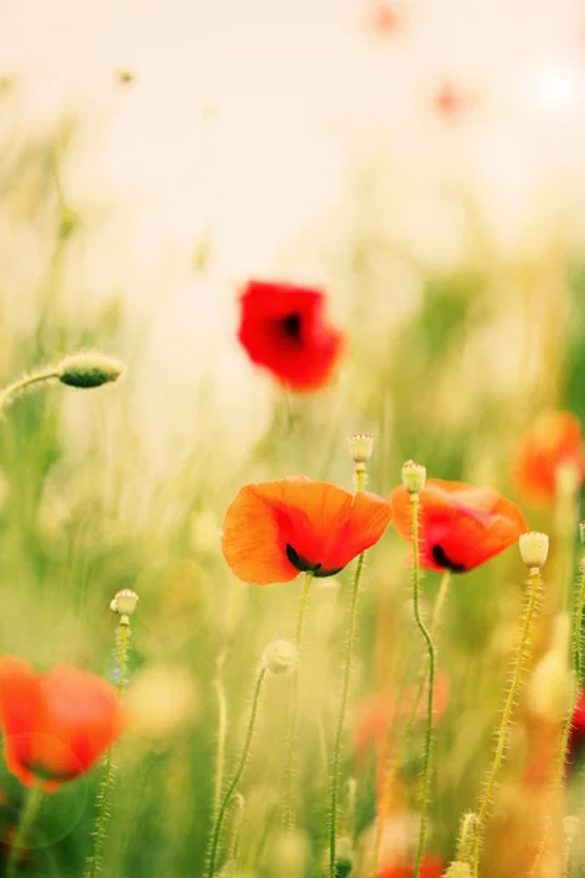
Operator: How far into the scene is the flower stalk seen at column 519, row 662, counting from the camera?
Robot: 58.2 centimeters
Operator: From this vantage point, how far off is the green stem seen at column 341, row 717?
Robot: 57.6 centimeters
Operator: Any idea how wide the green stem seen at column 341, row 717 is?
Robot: 0.2 centimeters
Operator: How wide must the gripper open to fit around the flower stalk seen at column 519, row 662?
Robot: 0.2 centimeters
